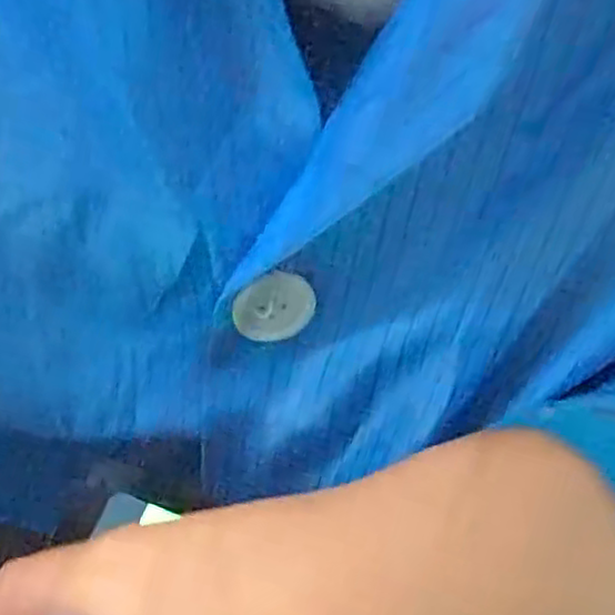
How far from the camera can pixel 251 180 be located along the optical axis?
162 mm

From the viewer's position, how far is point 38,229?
0.600 ft

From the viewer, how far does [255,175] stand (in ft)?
0.529

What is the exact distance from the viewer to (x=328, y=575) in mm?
112

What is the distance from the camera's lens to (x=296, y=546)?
11.8cm
